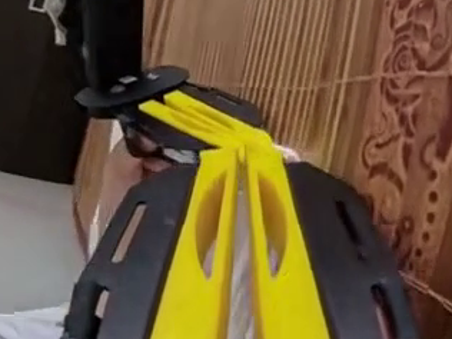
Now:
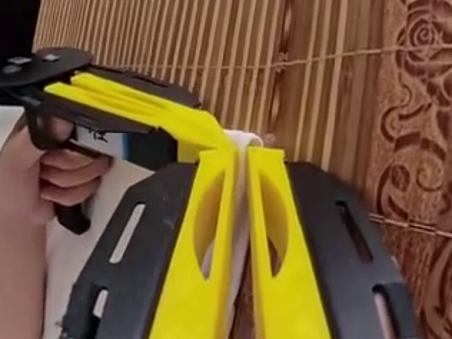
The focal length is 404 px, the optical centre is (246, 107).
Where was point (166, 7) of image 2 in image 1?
[255, 31]
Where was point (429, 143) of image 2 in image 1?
[393, 175]
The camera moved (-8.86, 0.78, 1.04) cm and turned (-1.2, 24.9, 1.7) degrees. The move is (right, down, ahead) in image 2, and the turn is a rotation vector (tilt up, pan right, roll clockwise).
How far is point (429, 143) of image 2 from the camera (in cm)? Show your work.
In image 1: (393, 175)
Lens distortion: too large to triangulate
Estimated depth ≈ 16.1 cm
